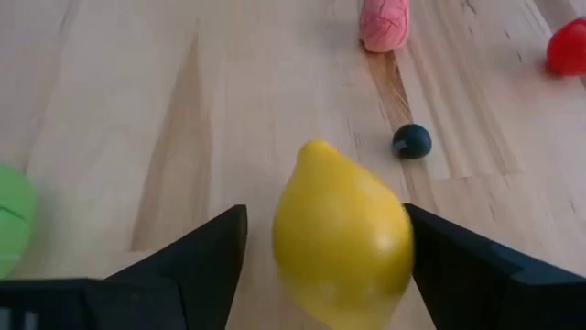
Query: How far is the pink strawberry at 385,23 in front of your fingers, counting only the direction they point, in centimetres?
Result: Close to 6.0 centimetres.
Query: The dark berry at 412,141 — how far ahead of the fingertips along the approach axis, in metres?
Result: Something like 0.023 metres.
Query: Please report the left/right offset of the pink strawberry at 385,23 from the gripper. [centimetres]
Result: About 3.0 centimetres right, I think.
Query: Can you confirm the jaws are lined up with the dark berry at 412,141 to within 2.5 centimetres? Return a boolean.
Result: false
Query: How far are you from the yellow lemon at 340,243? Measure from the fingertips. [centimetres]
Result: Approximately 3.7 centimetres.
